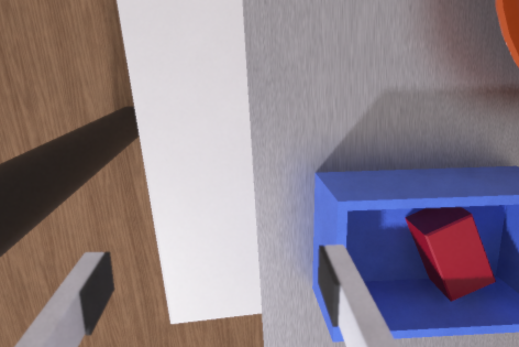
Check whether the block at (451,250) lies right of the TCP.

yes

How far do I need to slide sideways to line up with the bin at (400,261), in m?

right by 0.125m

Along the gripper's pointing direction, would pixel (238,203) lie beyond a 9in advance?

no

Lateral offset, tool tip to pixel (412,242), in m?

right by 0.133m

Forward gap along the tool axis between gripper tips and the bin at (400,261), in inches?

5.1in

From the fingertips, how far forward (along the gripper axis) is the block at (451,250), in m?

0.099m

